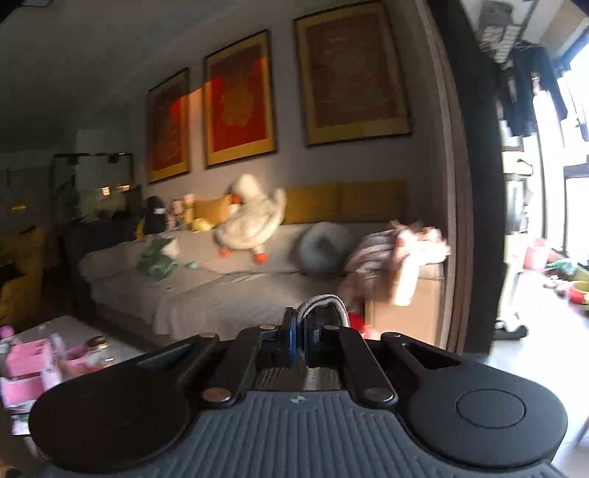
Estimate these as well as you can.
Estimate the camera's range to point column 106, row 104.
(a) 3.94 meters
(b) 2.40 meters
=> b
Estimate the camera's range to the sofa @ column 221, row 291.
(a) 12.82 meters
(b) 6.10 meters
(c) 1.38 meters
(d) 2.90 meters
=> c
Estimate the camera's range to point column 120, row 94.
(a) 3.62 meters
(b) 1.48 meters
(c) 0.95 meters
(d) 2.32 meters
=> d
Estimate the camera's range to point column 411, row 407.
(a) 0.09 meters
(b) 0.17 meters
(c) 0.03 meters
(d) 0.05 meters
=> d
Estimate the camera's range to point column 373, row 21.
(a) 0.62 meters
(b) 0.29 meters
(c) 1.30 meters
(d) 0.14 meters
=> c
Estimate the camera's range to point column 270, row 310.
(a) 1.12 meters
(b) 0.61 meters
(c) 0.33 meters
=> a
Identify whichever of point column 71, row 155 and point column 384, row 289 lies farther from the camera.
(a) point column 71, row 155
(b) point column 384, row 289
=> a
Give an estimate of the distance between the sofa @ column 221, row 291 and point column 411, row 407.
(a) 1.41 meters
(b) 0.77 meters
=> a
